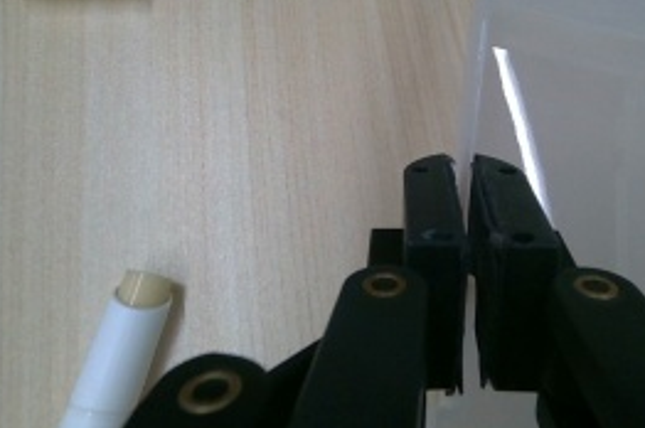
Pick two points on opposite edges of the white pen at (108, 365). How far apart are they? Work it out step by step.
Real size ≈ 1.2 cm
Opposite edges: (88, 357), (143, 379)
Size in pixels = √((143 − 88)² + (379 − 357)²) = 59 px
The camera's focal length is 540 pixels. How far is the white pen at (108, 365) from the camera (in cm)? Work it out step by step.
Depth = focal length × real size / size in pixels = 540 × 1.2 / 59 = 11.0 cm
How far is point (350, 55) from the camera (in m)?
0.152
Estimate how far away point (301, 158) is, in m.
0.141
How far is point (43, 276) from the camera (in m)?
0.125
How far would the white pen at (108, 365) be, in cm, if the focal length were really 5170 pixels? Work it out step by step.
Depth = focal length × real size / size in pixels = 5170 × 1.2 / 59 = 105.2 cm
